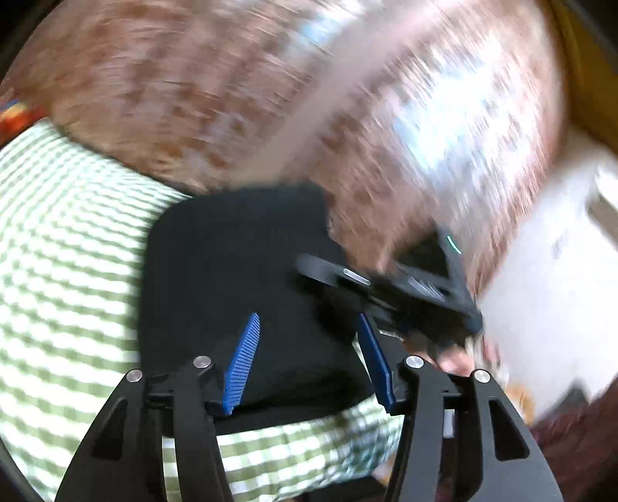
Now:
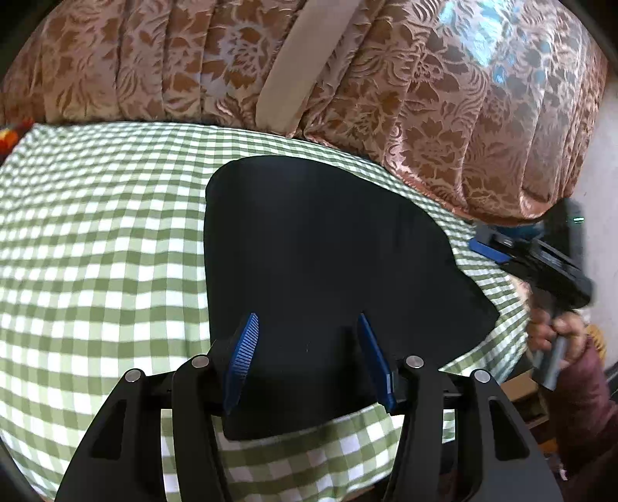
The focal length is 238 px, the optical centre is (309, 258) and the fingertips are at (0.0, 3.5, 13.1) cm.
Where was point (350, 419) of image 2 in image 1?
[278, 435]
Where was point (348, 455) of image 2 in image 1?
[278, 460]
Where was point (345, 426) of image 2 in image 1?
[274, 440]
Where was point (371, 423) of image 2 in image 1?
[293, 440]
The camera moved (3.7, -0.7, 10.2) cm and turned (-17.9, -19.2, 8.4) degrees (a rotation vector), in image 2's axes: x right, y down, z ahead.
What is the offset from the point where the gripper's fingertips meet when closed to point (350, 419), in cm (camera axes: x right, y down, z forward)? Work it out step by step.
Match in image 1: (278, 435)
Lens distortion: too large to triangulate
Depth by eye ≈ 16.1 cm
Right of the camera ≈ 3.4 cm
Down from the camera ≈ 13.3 cm
Offset = (right, down, depth) − fingertips = (3.4, 13.3, 16.1) − (0.0, 3.5, 13.1) = (3.4, 9.8, 3.0) cm
Between the fingers? no
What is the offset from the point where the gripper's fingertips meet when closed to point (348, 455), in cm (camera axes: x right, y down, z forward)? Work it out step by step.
Match in image 1: (278, 460)
Lens distortion: too large to triangulate
Depth by eye ≈ 14.0 cm
Right of the camera ≈ 3.2 cm
Down from the camera ≈ 15.8 cm
Offset = (right, down, depth) − fingertips = (3.2, 15.8, 14.0) − (0.0, 3.5, 13.1) = (3.2, 12.3, 0.9) cm
Between the fingers? no
